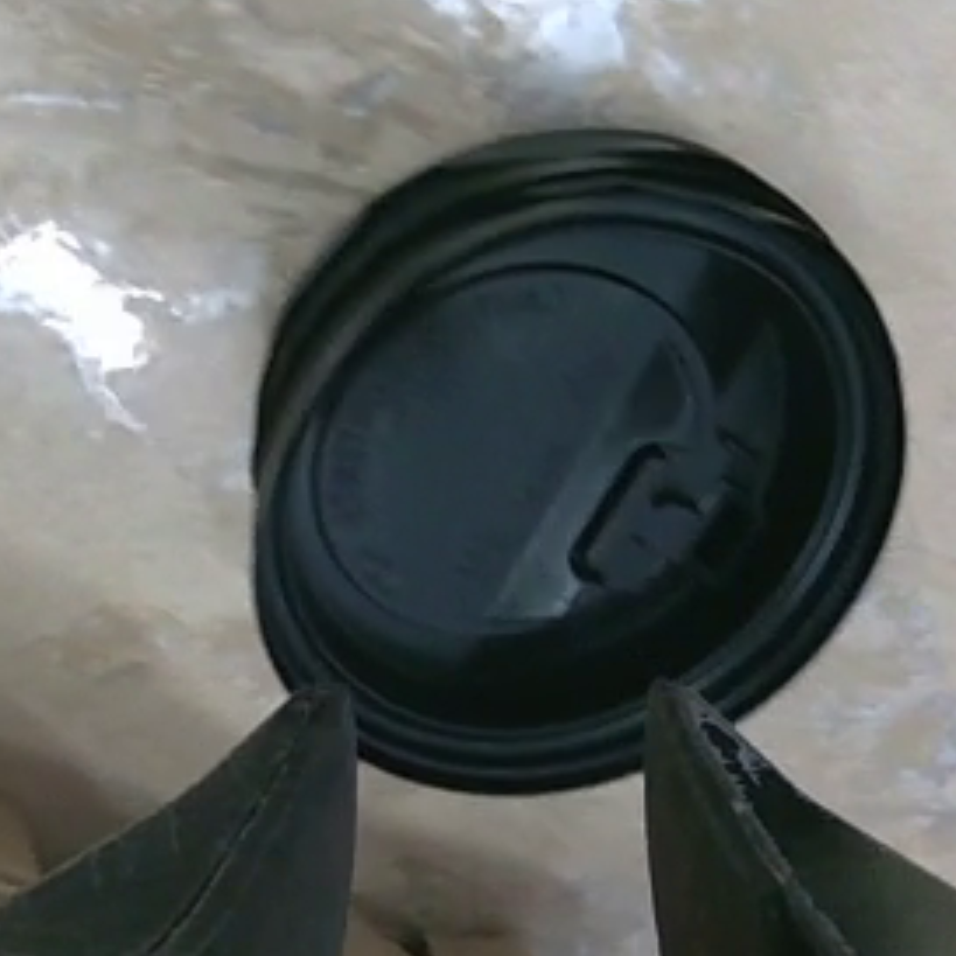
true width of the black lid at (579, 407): 9 centimetres
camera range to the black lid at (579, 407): 19 centimetres
